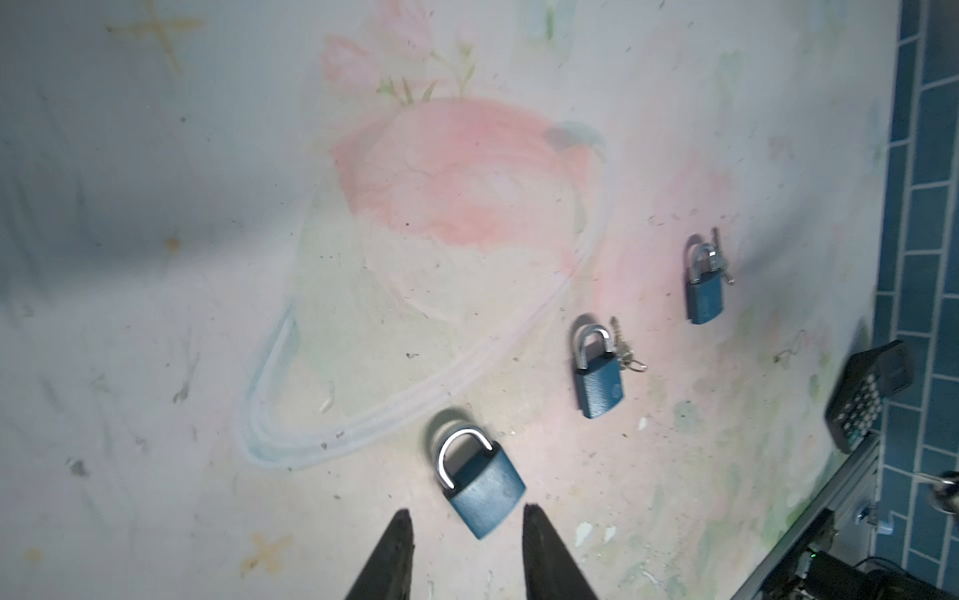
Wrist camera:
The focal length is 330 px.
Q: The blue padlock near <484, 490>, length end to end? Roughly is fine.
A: 6 cm
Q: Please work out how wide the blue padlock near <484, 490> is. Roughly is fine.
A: 4 cm
